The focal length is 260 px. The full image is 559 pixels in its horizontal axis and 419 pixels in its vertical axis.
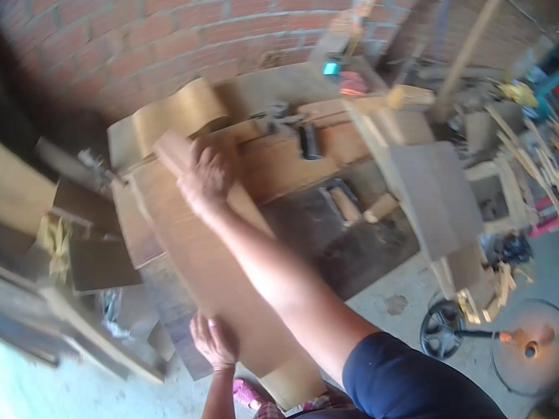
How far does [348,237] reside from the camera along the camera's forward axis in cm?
57.5

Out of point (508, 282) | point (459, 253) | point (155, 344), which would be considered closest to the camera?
point (459, 253)

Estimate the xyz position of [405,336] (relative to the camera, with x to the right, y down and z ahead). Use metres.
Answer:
(0.692, 0.718, 1.206)

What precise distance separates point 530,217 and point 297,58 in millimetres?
1579

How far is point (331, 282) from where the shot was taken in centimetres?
53.7

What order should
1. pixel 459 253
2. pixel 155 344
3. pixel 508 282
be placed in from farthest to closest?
pixel 508 282, pixel 155 344, pixel 459 253

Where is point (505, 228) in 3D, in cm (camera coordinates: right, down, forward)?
(155.5, 11.1, 129.1)

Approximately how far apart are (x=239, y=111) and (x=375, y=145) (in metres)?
0.366

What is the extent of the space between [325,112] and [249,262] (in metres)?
0.476

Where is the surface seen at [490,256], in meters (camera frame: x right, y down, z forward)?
(1.655, 0.362, 1.518)

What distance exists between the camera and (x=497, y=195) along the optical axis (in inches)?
62.70

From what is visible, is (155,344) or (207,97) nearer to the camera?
(207,97)

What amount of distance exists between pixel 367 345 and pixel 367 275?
1.170 feet

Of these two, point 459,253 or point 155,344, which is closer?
point 459,253

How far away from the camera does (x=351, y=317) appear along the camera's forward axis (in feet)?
0.841

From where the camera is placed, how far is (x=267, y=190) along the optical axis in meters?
0.582

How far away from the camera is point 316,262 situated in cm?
55.1

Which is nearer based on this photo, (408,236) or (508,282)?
(408,236)

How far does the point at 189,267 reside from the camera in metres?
0.451

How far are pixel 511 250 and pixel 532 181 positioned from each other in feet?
2.536

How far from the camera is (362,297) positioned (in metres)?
1.286

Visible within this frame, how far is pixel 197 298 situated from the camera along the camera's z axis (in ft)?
1.470

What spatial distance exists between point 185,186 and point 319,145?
0.337m
